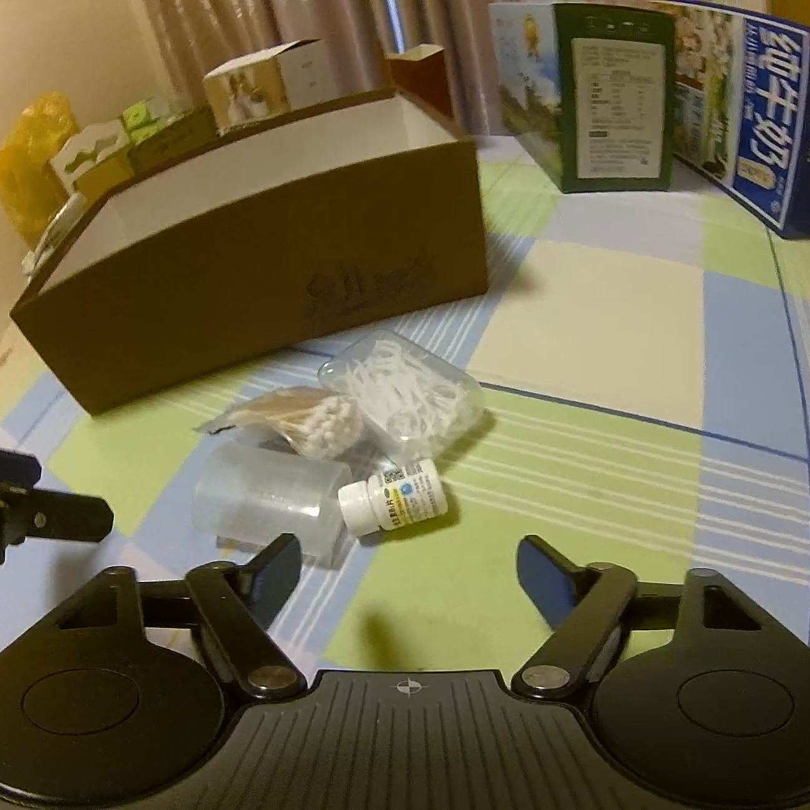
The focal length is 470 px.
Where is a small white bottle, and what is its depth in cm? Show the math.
Position in the image: (404, 496)
Edges: (342, 515), (441, 484)
Span in the image = √((441 − 342)² + (515 − 484)²) = 104 px
Actual span ≈ 4.8 cm
Depth = focal length × actual span / span in the image = 470 × 4.8 / 104 = 21.7 cm
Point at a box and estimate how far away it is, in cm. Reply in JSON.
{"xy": [328, 217], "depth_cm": 25.8}
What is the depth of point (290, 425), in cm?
23.1
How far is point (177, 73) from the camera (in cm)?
133.0
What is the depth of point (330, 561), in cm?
22.2
